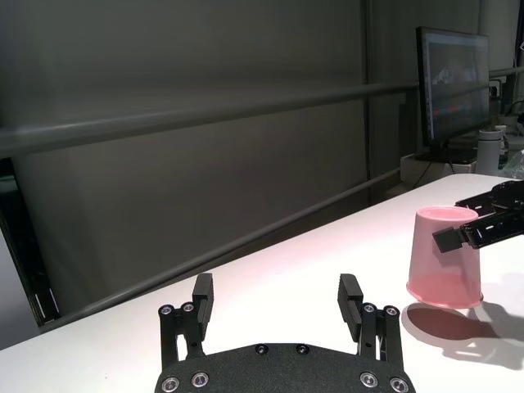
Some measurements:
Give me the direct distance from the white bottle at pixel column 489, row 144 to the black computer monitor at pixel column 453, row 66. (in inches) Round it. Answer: About 12 in.
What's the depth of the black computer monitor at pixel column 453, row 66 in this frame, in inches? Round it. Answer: About 44 in.
